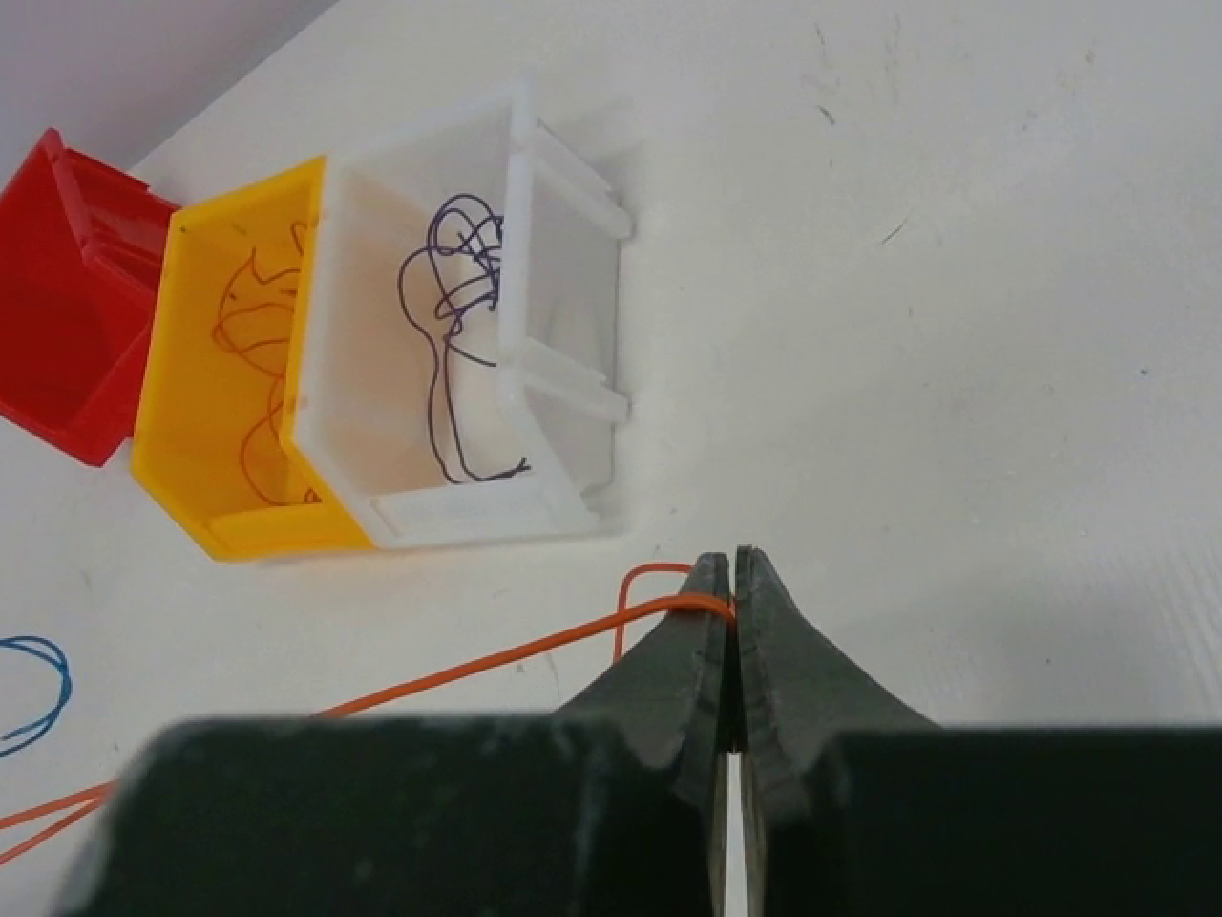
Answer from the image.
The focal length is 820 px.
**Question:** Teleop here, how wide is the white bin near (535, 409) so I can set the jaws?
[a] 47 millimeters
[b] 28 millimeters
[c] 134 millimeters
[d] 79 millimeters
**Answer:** [c]

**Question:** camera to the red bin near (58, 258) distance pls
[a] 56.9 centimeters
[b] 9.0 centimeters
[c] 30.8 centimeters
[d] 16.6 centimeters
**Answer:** [a]

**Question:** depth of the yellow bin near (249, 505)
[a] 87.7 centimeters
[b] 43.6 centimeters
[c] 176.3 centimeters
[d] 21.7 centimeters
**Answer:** [b]

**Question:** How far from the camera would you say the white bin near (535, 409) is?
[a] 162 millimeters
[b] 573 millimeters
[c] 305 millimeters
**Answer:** [c]

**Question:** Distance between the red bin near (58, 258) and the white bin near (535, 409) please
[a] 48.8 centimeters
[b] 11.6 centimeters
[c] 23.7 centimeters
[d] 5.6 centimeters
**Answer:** [a]

